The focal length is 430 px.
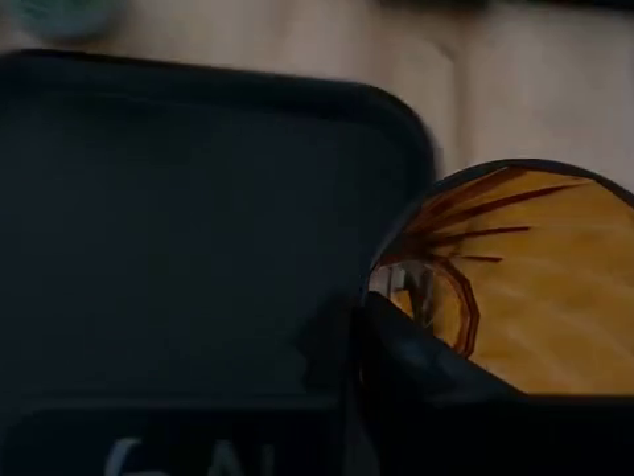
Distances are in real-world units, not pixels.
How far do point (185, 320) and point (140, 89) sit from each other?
0.172 metres

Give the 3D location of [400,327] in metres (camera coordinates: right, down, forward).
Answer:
(0.016, 0.017, 0.083)

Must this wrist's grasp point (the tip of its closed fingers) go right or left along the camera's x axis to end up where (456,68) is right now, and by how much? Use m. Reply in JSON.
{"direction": "right", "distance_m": 0.095}

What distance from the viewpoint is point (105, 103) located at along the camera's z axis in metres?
0.308

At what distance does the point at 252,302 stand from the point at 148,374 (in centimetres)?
7.2

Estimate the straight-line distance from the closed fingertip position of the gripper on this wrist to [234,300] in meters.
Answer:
0.165

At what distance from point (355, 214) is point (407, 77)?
121mm

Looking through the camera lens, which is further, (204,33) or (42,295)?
(204,33)

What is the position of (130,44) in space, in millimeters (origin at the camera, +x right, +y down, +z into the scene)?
(-141, -146, 324)

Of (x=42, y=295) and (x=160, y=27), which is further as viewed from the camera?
(x=160, y=27)

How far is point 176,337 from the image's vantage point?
0.253 metres

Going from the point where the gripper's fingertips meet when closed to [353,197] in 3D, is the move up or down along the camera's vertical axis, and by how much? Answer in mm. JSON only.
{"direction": "up", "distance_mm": 47}

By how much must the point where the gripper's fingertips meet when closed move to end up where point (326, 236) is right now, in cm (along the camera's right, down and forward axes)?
(-0.5, -2.1, 16.7)

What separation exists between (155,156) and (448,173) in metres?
0.202

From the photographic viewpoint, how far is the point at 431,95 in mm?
316

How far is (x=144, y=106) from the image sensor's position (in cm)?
30.8

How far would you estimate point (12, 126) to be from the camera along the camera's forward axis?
0.302m

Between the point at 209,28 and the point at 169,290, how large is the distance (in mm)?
207

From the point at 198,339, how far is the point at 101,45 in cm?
23.5

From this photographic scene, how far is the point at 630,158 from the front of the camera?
30.1cm

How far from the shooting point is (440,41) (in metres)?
0.334

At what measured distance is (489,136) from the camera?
0.305 metres

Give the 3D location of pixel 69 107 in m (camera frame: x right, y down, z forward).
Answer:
(-0.178, -0.093, 0.307)

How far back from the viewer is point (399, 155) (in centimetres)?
29.6
